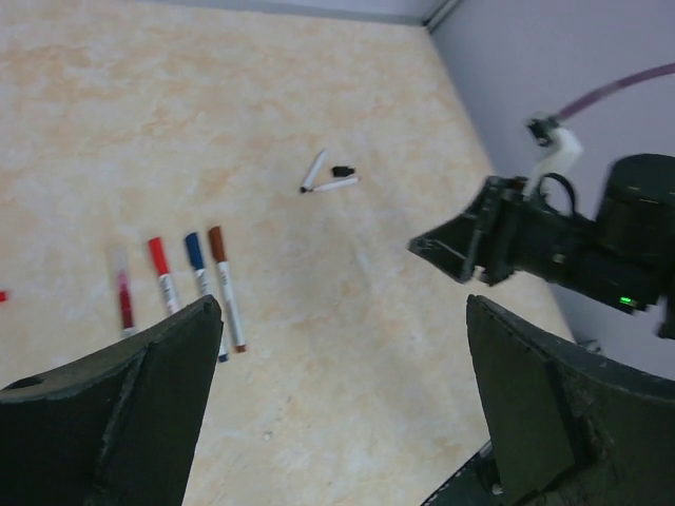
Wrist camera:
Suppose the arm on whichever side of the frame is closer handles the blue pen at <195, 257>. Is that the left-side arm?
Yes.

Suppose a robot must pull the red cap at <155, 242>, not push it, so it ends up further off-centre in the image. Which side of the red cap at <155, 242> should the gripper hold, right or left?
Left.

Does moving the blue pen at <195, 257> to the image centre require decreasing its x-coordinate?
No.

